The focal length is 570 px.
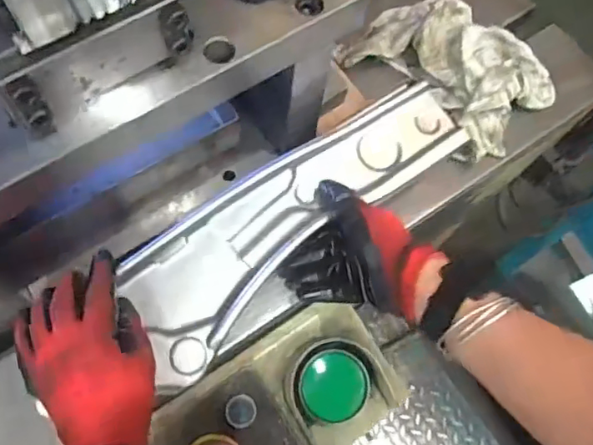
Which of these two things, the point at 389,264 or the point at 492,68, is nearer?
the point at 389,264

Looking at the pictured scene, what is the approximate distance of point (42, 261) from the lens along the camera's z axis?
0.498 metres

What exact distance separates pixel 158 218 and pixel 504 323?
345 millimetres

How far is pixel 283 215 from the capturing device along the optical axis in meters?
0.517

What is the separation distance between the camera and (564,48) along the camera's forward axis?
70.2 cm

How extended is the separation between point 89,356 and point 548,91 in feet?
1.863

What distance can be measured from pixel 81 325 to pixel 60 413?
0.209 feet

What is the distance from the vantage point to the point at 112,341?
0.414 m

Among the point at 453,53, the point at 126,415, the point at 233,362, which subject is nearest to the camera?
the point at 126,415

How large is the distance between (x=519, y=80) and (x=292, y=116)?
0.892ft

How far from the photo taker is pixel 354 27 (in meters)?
0.463

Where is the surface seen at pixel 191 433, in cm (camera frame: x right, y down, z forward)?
(-9.9, 19.9, 53.4)

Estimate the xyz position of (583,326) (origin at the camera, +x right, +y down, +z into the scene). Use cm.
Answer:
(75.5, 27.5, 151.9)

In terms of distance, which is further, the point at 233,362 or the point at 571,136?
the point at 571,136

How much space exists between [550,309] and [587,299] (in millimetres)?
94

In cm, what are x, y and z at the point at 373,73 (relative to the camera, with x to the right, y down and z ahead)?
(9.1, -17.6, 67.7)

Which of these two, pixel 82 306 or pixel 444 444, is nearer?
pixel 82 306

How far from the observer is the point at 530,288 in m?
1.565

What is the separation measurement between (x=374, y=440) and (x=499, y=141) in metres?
0.847

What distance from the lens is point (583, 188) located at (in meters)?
0.919

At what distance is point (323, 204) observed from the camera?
514mm

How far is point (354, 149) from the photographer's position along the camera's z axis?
0.539 meters

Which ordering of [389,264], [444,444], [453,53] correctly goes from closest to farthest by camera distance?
1. [389,264]
2. [453,53]
3. [444,444]
